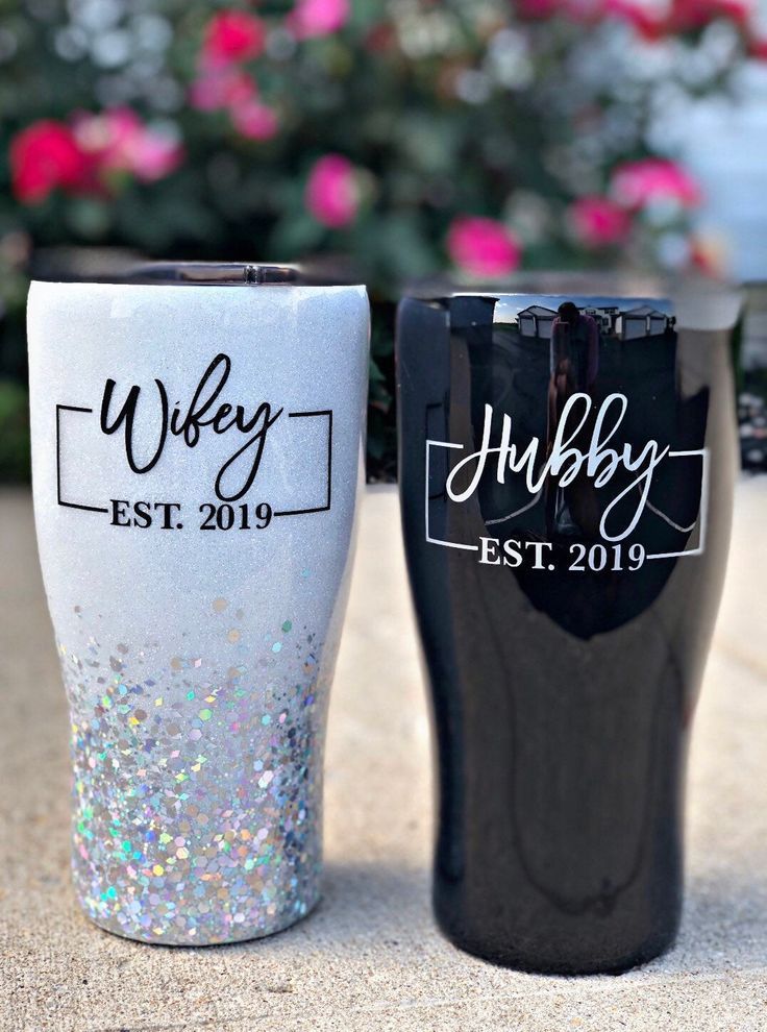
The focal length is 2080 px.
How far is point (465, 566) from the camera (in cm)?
59.8
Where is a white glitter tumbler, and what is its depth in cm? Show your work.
Location: (195, 584)
Endpoints: (195, 943), (200, 271)
Span in the image = sqrt((200 - 195)^2 + (943 - 271)^2) = 672 px
Actual span ≈ 19.6 cm
Distance = focal length * actual span / span in the image = 2080 * 19.6 / 672 = 60.7 cm
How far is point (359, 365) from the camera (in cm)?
61.1
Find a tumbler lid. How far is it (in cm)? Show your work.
Location: (213, 274)
Endpoints: (127, 272), (300, 274)
Span in the image = sqrt((300 - 127)^2 + (274 - 272)^2) = 173 px
Actual span ≈ 5.3 cm
Distance = focal length * actual span / span in the image = 2080 * 5.3 / 173 = 63.7 cm
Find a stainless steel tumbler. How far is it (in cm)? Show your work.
Location: (564, 602)
Endpoints: (559, 972), (569, 299)
Span in the image = sqrt((569 - 559)^2 + (972 - 299)^2) = 673 px
Actual span ≈ 19.4 cm
Distance = focal length * actual span / span in the image = 2080 * 19.4 / 673 = 60.0 cm
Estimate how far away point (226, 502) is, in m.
0.592
